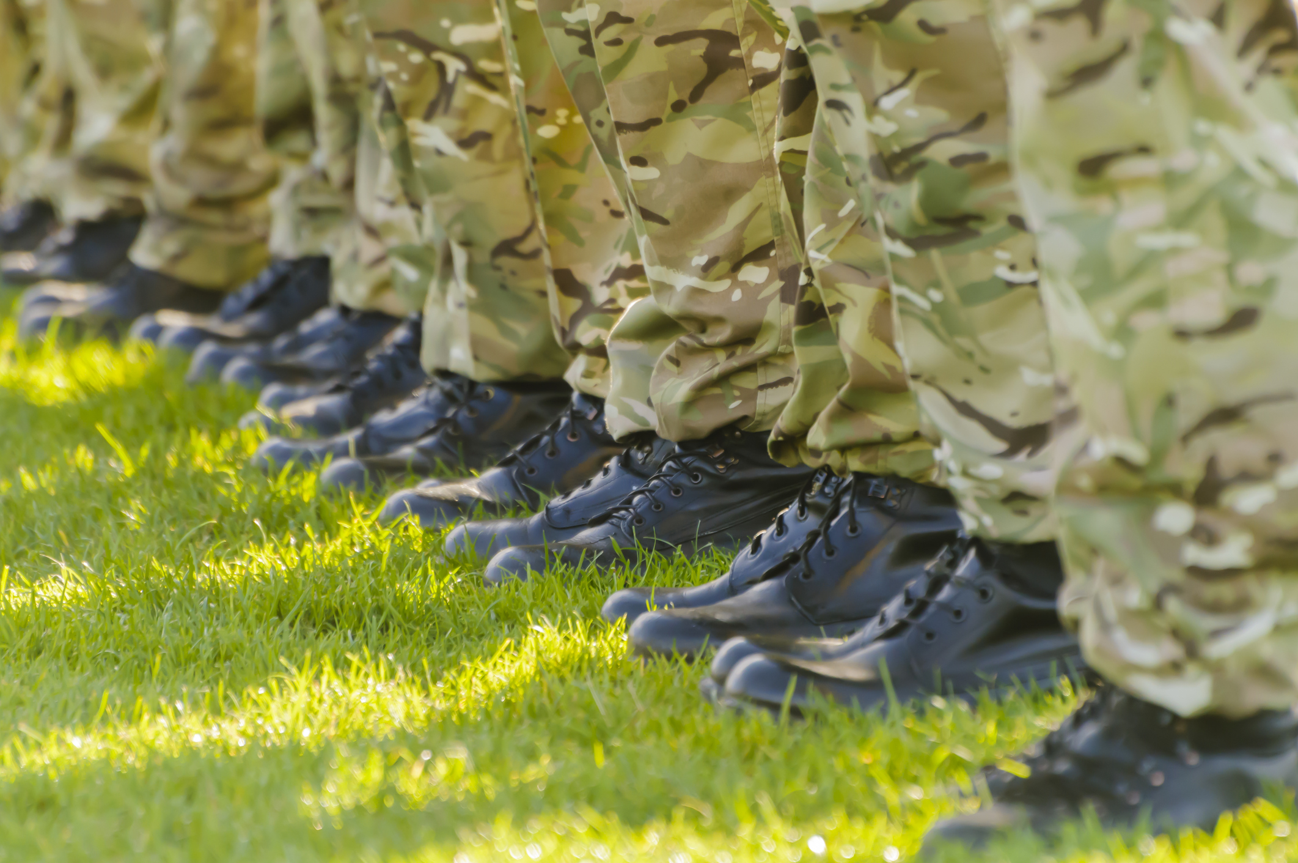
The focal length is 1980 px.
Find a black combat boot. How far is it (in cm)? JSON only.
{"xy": [937, 638], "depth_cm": 144.1}
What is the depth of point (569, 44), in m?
1.805
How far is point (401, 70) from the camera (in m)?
2.129
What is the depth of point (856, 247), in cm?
155.3
